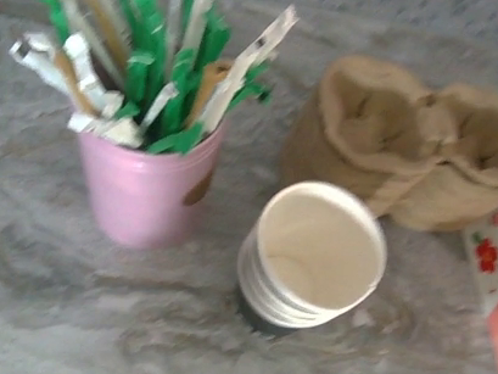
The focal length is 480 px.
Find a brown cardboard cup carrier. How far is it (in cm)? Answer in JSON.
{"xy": [431, 160], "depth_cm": 38.3}
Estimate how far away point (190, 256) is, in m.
0.45
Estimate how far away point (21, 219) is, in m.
0.42
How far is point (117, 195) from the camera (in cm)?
35.7
